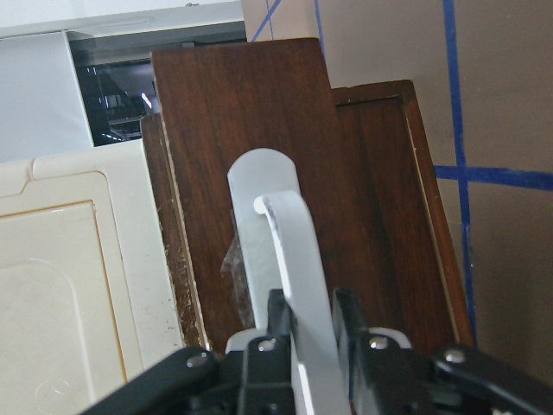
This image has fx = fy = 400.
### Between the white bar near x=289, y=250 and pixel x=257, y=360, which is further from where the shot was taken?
The white bar near x=289, y=250

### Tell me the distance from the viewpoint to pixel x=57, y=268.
261 millimetres

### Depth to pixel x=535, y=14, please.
197 millimetres

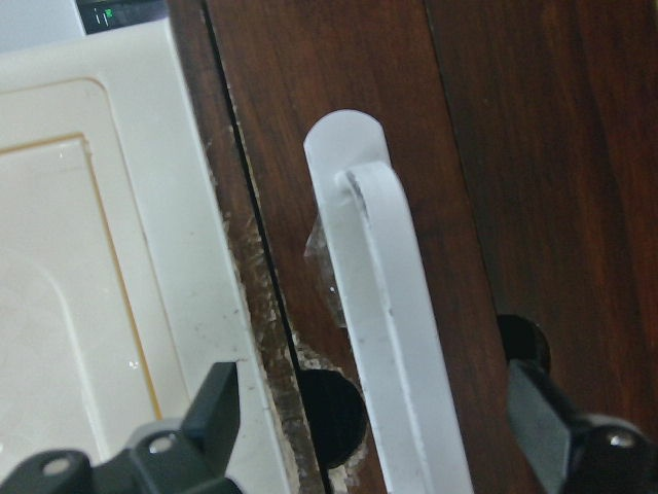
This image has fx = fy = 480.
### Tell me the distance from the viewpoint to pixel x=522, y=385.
133 millimetres

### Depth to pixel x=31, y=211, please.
168 millimetres

